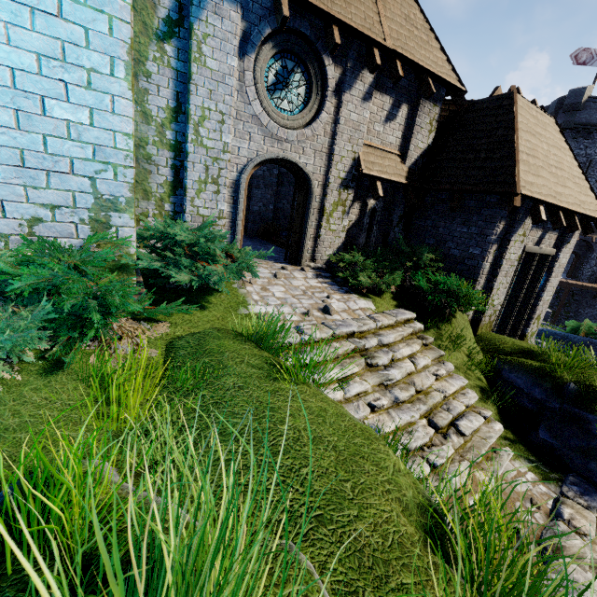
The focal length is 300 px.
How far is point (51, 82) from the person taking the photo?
3.23 meters

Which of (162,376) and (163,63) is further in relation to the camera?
(163,63)

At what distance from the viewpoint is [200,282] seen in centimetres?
457

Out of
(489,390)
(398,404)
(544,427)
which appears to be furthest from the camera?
(489,390)

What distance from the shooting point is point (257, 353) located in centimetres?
391

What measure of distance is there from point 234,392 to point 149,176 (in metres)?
5.64

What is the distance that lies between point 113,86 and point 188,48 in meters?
3.51

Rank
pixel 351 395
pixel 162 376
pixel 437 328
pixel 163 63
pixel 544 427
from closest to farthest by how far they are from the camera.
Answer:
pixel 162 376 → pixel 351 395 → pixel 163 63 → pixel 544 427 → pixel 437 328

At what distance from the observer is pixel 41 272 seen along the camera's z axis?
2.84 m

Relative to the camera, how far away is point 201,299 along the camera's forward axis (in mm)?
5578

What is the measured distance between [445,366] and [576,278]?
37.1 meters

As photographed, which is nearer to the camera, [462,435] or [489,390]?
[462,435]

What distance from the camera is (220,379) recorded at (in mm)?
3199

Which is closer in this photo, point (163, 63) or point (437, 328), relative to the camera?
point (163, 63)

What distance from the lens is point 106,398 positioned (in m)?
2.79

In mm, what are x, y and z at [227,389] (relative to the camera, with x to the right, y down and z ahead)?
(-727, 927, 3041)

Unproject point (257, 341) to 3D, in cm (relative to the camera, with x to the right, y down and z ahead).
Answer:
(-58, 62, 426)

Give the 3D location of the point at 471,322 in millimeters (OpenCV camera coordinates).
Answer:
(5570, 766, 9609)

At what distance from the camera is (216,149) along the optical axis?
678cm

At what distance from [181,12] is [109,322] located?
20.6 feet

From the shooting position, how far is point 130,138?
3740 mm

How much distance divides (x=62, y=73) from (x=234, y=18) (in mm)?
4555

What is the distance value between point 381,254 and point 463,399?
4.43 meters
